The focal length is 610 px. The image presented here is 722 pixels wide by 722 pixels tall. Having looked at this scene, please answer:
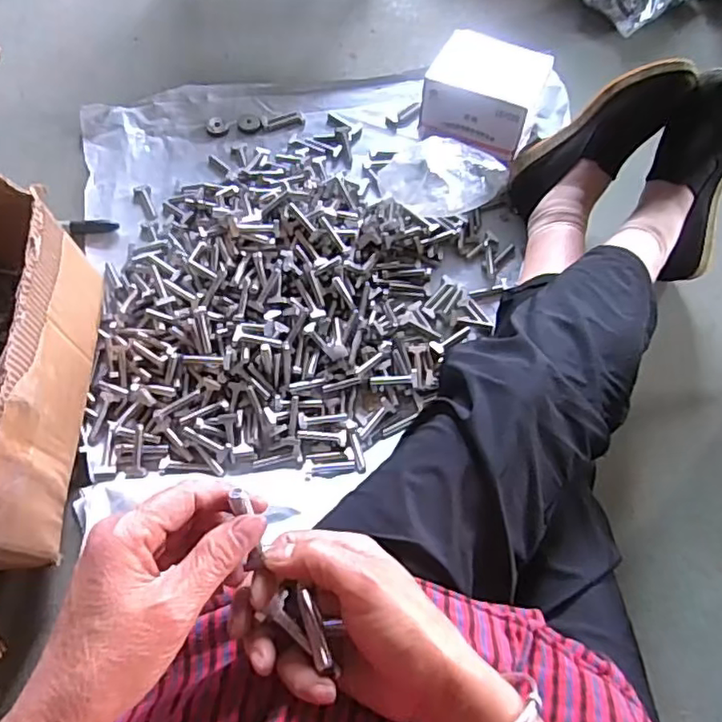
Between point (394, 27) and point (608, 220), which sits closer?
point (608, 220)

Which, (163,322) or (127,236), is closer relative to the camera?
(163,322)

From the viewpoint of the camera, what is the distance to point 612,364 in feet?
1.722

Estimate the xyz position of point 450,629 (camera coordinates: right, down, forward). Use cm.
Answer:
(4.4, 13.2, 30.3)

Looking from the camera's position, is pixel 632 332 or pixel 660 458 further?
pixel 660 458

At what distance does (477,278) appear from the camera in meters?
0.774

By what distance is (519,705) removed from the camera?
29.0 cm

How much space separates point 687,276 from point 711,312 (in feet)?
0.256

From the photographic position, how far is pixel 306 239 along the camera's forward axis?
73.8 cm

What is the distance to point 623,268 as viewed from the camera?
0.615 metres

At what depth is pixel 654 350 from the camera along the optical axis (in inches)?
29.45

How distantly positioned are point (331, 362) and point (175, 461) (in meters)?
0.201

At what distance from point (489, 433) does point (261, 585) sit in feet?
0.587

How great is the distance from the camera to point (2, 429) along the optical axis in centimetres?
51.3

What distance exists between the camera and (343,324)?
72.5 centimetres

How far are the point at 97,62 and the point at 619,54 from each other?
0.818 metres

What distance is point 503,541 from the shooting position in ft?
1.315

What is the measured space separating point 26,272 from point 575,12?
3.102ft

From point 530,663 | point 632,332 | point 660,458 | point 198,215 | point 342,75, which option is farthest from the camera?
point 342,75

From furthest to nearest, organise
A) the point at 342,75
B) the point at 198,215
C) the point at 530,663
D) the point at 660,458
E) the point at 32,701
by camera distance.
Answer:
the point at 342,75
the point at 198,215
the point at 660,458
the point at 530,663
the point at 32,701

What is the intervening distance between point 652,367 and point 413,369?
0.298 m

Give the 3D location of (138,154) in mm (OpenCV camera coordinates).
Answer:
(-309, -288, 842)

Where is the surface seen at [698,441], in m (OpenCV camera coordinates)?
(0.394, 0.094, 0.700)
